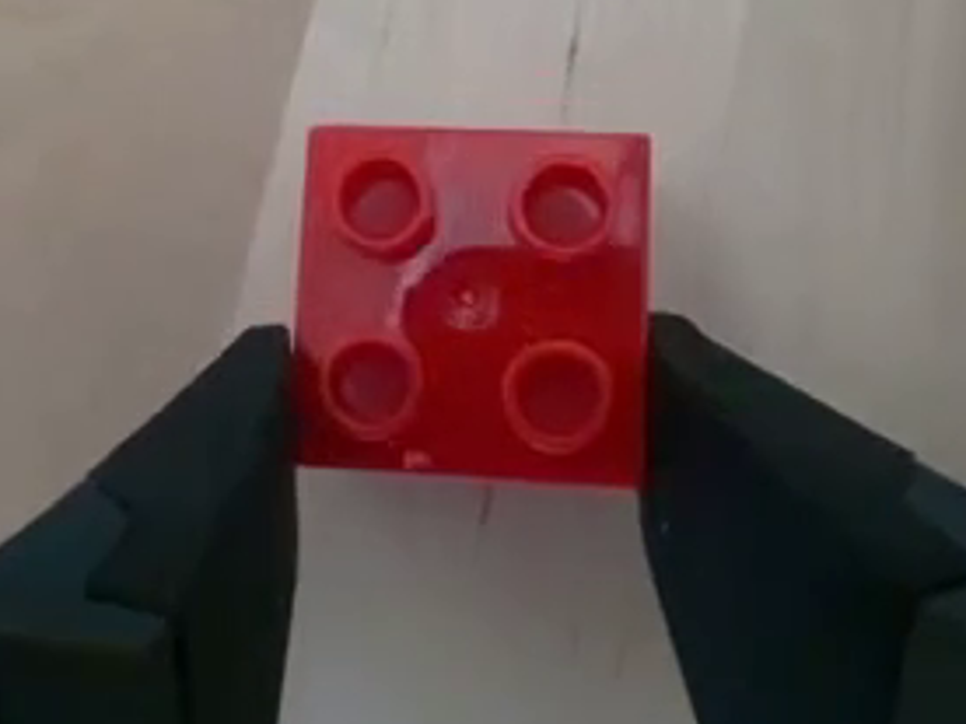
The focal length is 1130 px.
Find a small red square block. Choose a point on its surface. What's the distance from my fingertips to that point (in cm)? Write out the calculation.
Where the fingertips would meet: pixel (478, 388), depth ≈ 10.9 cm
Small red square block: pixel (474, 344), depth ≈ 10.2 cm
Ahead = object depth − fingertip depth = 10.2 − 10.9 = -0.7 cm
Right of the fingertips ≈ -0.1 cm
Down from the fingertips ≈ -0.5 cm
Total distance = √(ahead² + right² + down²) = √((-0.7)² + (-0.1)² + (-0.5)²) = 0.9 cm
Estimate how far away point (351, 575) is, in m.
0.116
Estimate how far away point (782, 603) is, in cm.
7.4
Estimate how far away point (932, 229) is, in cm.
11.1
